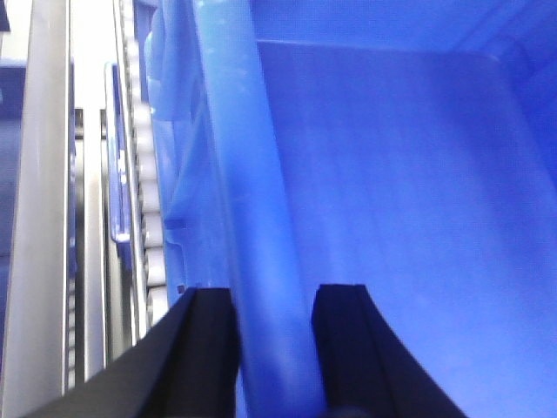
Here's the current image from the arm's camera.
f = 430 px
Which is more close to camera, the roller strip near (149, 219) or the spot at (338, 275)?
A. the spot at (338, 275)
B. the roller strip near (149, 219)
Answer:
A
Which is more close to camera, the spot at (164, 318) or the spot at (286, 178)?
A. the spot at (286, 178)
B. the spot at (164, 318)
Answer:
B
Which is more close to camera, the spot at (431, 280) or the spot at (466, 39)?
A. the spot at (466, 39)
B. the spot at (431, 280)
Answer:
B
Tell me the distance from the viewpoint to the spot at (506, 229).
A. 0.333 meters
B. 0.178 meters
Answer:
A
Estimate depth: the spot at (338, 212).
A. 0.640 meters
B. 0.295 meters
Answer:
B
